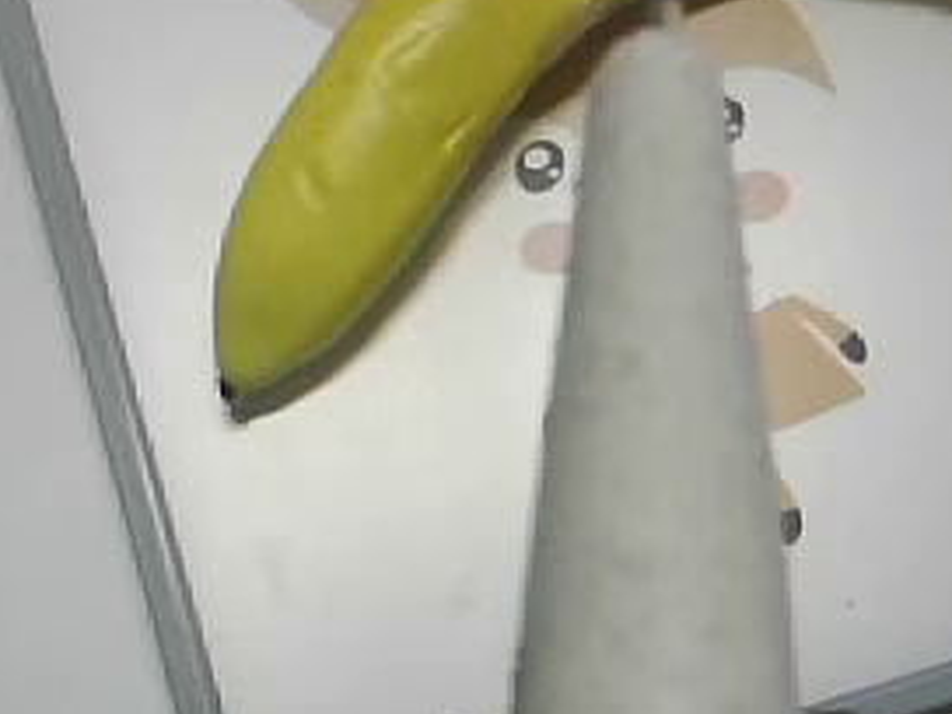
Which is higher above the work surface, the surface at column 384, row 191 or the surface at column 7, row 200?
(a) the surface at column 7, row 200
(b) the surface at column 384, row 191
b
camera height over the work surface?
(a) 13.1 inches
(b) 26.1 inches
a
